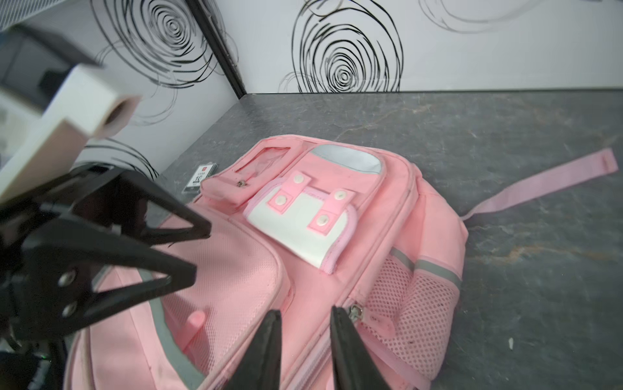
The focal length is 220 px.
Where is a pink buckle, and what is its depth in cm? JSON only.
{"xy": [338, 199], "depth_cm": 22.0}
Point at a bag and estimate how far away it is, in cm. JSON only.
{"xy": [334, 228], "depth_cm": 20.1}
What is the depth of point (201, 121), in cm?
75.6
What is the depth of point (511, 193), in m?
0.274
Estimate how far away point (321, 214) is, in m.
0.215
